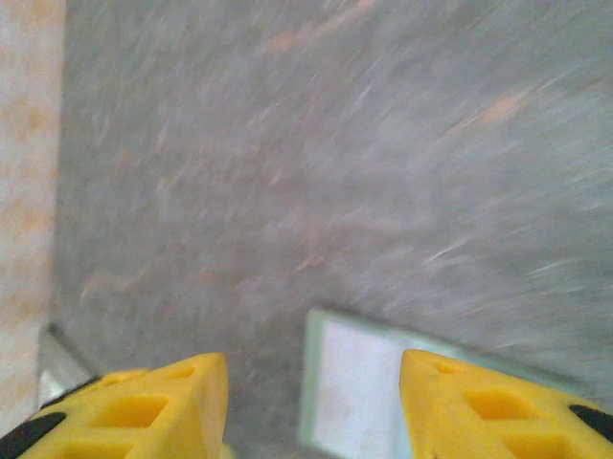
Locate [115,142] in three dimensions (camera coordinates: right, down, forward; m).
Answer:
(-0.221, -0.096, 0.422)

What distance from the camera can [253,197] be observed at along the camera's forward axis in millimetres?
301

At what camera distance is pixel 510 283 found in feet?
0.645

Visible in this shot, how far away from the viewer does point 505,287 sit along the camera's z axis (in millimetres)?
198

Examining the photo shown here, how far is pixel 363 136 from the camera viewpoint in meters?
0.242

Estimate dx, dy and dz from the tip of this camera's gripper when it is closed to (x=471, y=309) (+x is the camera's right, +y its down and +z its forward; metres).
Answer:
(0.090, 0.011, 0.116)

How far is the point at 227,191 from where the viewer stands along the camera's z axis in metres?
0.319

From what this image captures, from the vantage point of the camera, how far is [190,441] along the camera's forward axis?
69 mm

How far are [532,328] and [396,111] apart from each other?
0.143 m

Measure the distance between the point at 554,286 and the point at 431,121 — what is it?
0.357 feet

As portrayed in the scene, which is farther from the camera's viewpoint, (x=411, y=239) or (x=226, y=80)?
(x=226, y=80)

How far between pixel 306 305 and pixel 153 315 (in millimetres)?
205

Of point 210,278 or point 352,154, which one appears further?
point 210,278

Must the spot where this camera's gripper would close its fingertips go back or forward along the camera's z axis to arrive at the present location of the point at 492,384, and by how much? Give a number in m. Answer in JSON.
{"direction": "back", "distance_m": 0.022}

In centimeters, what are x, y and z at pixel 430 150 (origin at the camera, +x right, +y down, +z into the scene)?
(7.0, -4.4, 21.7)

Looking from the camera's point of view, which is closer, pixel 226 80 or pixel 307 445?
pixel 307 445

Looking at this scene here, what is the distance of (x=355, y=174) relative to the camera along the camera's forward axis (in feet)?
0.809

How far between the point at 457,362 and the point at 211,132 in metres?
0.294

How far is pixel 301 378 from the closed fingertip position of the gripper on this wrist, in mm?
207

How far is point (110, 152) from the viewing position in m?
0.429

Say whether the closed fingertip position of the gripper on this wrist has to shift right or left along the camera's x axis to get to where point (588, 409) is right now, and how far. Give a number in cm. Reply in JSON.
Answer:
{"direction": "right", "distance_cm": 4.6}

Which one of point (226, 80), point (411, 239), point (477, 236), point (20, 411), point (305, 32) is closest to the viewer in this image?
point (477, 236)

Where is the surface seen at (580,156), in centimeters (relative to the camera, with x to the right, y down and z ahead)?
(12.8, -3.3, 17.6)

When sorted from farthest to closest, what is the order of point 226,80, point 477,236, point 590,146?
point 226,80, point 477,236, point 590,146

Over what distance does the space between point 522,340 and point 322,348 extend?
5.00 inches

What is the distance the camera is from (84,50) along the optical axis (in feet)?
1.482

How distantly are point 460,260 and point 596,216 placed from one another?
0.217 feet
